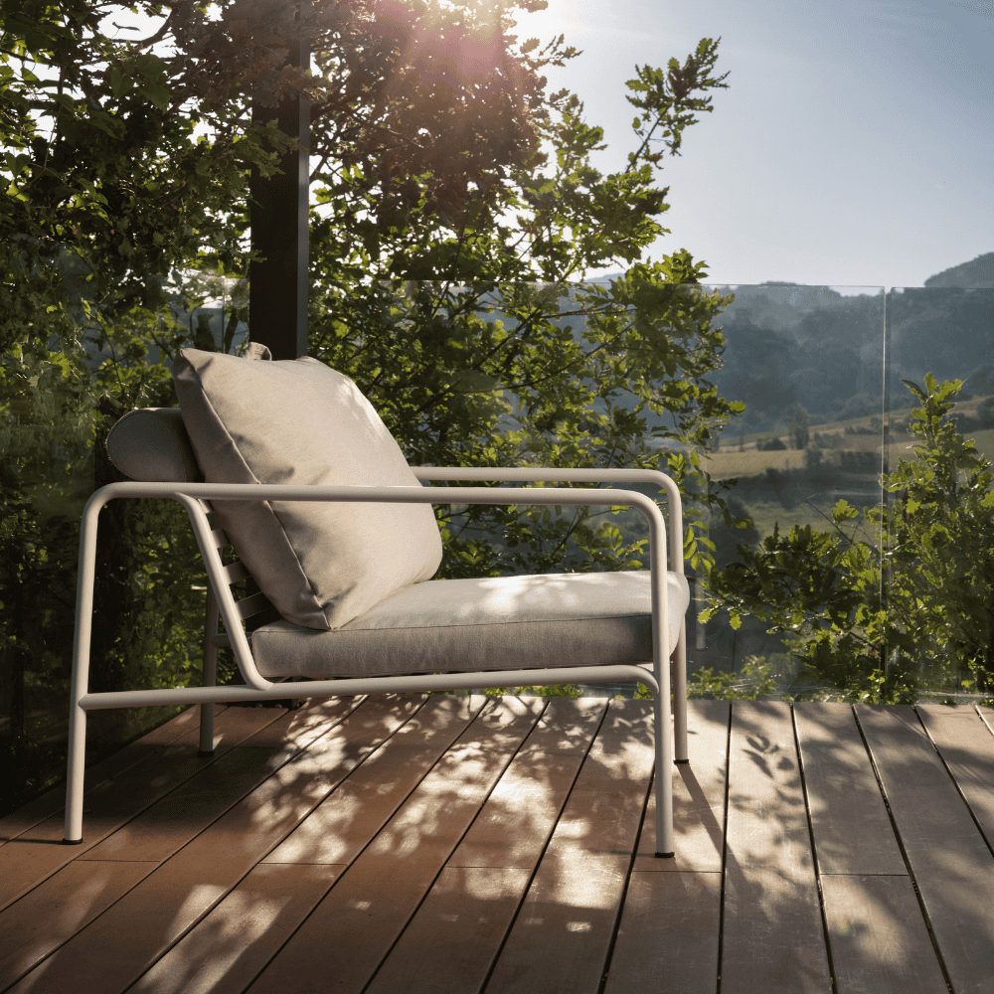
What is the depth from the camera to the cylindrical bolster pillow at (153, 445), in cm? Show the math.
Edges: (106, 445), (190, 445)
True span parallel to the image plane: about 14.1 cm
Apparent span = 190 - 106 = 84 px
Focal length: about 1000 px
Distance = focal length * true span / apparent span = 1000 * 14.1 / 84 = 167.9 cm
